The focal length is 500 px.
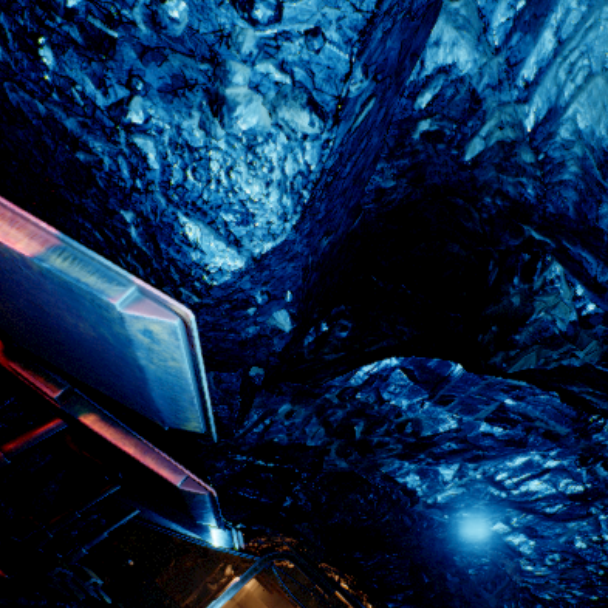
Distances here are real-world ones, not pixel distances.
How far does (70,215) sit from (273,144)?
1343 millimetres

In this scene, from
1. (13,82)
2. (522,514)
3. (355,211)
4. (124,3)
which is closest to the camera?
(124,3)

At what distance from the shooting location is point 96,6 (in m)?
1.88

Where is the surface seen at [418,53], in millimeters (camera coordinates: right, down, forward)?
(530, -1097, 2376)

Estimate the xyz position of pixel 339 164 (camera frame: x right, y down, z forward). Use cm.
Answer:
(17, -60, 234)

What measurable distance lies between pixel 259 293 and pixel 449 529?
12.4 ft

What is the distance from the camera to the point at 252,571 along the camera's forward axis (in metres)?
10.5

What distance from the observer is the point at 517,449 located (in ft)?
12.8

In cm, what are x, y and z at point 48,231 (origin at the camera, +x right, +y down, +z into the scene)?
(-134, -35, 287)

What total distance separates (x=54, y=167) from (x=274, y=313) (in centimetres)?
136

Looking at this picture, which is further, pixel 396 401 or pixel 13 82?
pixel 396 401

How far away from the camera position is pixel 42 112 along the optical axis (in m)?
2.42

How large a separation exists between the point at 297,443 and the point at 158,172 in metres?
3.01

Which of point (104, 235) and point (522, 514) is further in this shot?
point (522, 514)

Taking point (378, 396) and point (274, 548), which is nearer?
point (378, 396)

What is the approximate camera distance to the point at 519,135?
2.80 metres

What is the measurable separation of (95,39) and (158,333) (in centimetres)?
137

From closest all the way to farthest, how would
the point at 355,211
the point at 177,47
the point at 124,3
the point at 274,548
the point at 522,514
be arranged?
the point at 124,3
the point at 177,47
the point at 355,211
the point at 522,514
the point at 274,548

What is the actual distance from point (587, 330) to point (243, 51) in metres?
3.16

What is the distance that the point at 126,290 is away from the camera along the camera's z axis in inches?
107

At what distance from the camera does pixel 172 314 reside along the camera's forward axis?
2.73 metres

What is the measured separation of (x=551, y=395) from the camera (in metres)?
3.99

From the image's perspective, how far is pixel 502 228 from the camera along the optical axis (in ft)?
12.4
